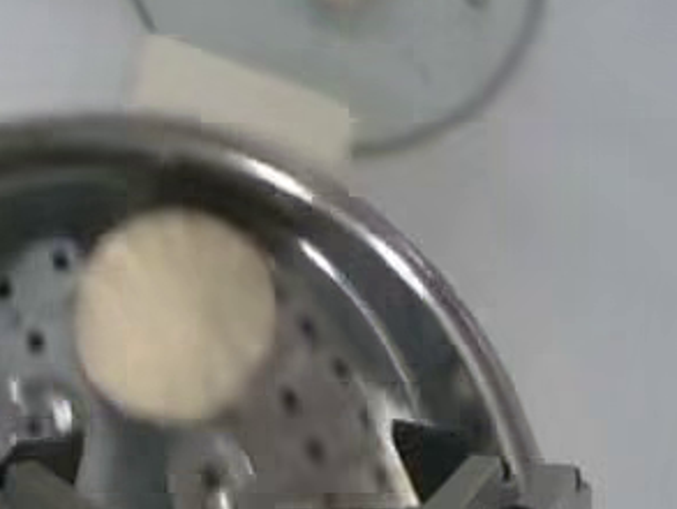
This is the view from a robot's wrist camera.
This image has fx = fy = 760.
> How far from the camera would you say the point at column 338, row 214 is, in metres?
0.276 m.
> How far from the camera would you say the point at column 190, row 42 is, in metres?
0.452 m.
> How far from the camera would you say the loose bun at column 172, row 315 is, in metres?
0.259 m.
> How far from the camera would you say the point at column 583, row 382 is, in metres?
0.523 m.
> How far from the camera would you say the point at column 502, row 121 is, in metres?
0.518 m.
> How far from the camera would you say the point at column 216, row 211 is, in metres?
0.272 m.
